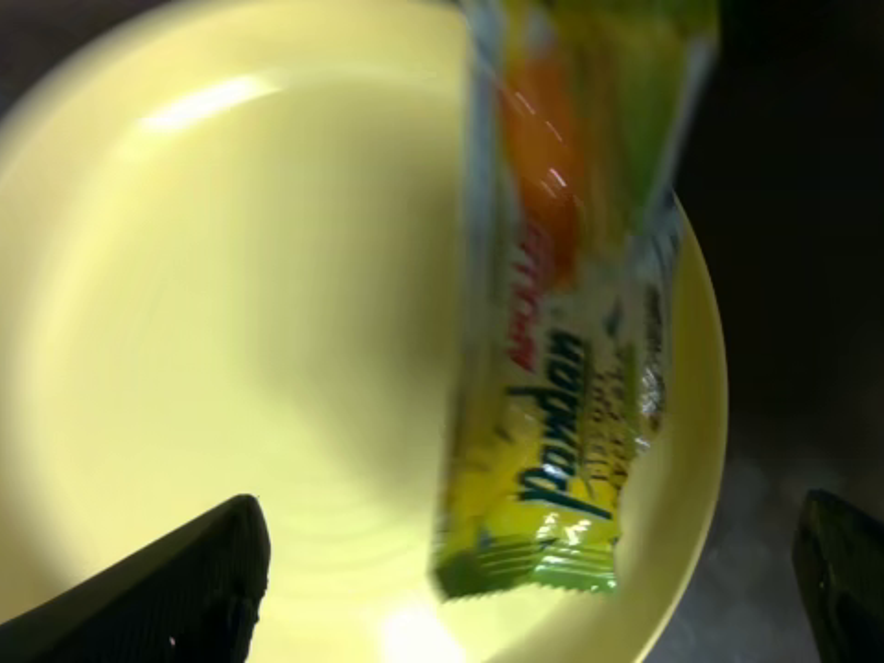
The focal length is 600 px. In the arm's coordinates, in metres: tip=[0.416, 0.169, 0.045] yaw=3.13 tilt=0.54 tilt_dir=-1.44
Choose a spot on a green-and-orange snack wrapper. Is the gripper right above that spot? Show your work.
Green-and-orange snack wrapper: at (588, 65)
Spot straight below the gripper: (537, 493)
Gap right in the picture: about 0.011 m
Gap up in the picture: about 0.088 m
Picture right, in the arm's axes = (cos(yaw), sin(yaw)) = (cos(3.13), sin(3.13)) = (-1.000, 0.012)
Picture up, in the arm's axes = (-sin(yaw), cos(yaw)) = (-0.012, -1.000)
Move = gap right * picture right + gap up * picture up = 0.011 * (-1.000, 0.012) + 0.088 * (-0.012, -1.000) = (-0.012, -0.088) m
New position = tip + move = (0.416, 0.169) + (-0.012, -0.088) = (0.404, 0.081) m
Distance to move = sqrt((-0.012)^2 + (-0.088)^2) = 0.089 m
Lined up (within 0.02 m)? 0.089 >= 0.02, so no
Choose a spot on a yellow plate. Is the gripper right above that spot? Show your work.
Yellow plate: at (199, 240)
Spot straight below the gripper: (537, 493)
Gap right in the picture: about -0.089 m
Gap up in the picture: about 0.063 m
Picture right, in the arm's axes = (cos(yaw), sin(yaw)) = (cos(3.13), sin(3.13)) = (-1.000, 0.012)
Picture up, in the arm's axes = (-sin(yaw), cos(yaw)) = (-0.012, -1.000)
Move = gap right * picture right + gap up * picture up = -0.089 * (-1.000, 0.012) + 0.063 * (-0.012, -1.000) = (0.088, -0.064) m
New position = tip + move = (0.416, 0.169) + (0.088, -0.064) = (0.504, 0.105) m
Distance to move = sqrt(0.088^2 + (-0.064)^2) = 0.109 m
Lined up (within 0.02 m)? 0.109 >= 0.02, so no
